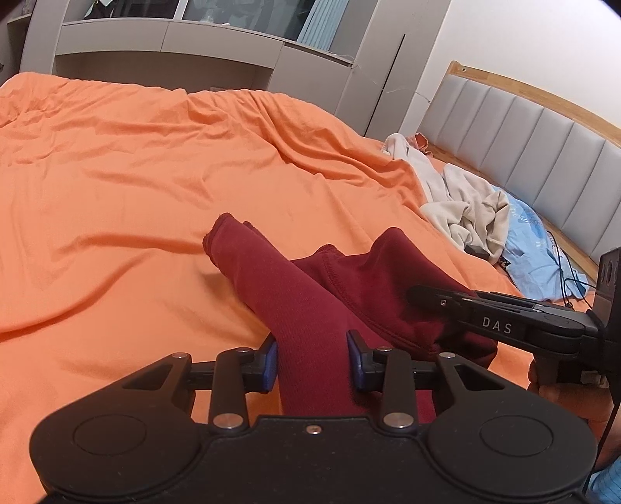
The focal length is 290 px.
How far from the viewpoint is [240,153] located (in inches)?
25.02

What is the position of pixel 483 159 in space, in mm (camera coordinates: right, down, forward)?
(752, -484, 1072)

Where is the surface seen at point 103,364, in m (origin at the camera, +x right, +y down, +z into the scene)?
(-0.178, 0.082, 0.188)

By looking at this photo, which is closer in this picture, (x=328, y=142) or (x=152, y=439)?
(x=152, y=439)

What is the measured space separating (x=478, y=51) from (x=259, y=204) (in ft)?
5.86

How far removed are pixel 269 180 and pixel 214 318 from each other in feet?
1.24

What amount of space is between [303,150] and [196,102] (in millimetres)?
338

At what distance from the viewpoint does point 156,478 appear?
0.124 feet

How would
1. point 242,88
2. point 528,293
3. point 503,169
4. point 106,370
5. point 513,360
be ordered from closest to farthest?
point 106,370
point 513,360
point 528,293
point 503,169
point 242,88

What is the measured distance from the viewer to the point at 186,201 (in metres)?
0.41

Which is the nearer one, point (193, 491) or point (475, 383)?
point (193, 491)

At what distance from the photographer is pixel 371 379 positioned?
102 mm

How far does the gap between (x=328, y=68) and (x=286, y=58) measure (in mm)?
277

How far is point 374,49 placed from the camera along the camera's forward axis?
1.45m

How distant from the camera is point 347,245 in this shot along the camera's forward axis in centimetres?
46.1

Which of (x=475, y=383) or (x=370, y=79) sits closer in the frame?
(x=475, y=383)

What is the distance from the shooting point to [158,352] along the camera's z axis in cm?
21.9

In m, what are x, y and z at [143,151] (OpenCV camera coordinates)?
(-0.366, -0.248, 0.506)

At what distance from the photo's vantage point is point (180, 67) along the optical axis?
1.26 metres

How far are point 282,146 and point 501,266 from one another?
2.153ft

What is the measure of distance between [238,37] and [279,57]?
0.887ft

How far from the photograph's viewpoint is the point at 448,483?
0.127 feet

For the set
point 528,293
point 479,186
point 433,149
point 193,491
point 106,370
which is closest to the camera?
point 193,491
